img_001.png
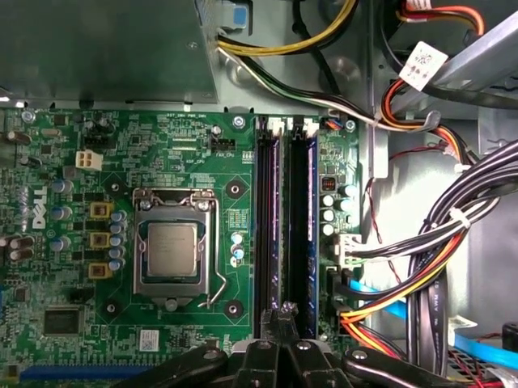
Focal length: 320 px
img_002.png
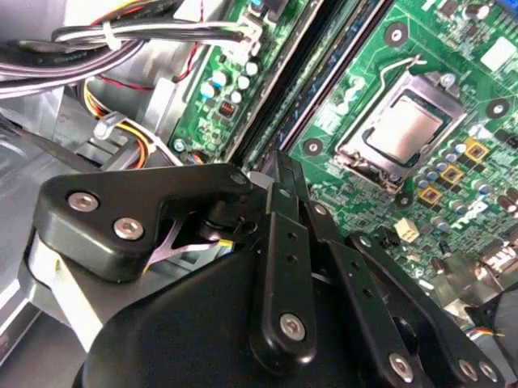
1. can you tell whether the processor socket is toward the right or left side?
right
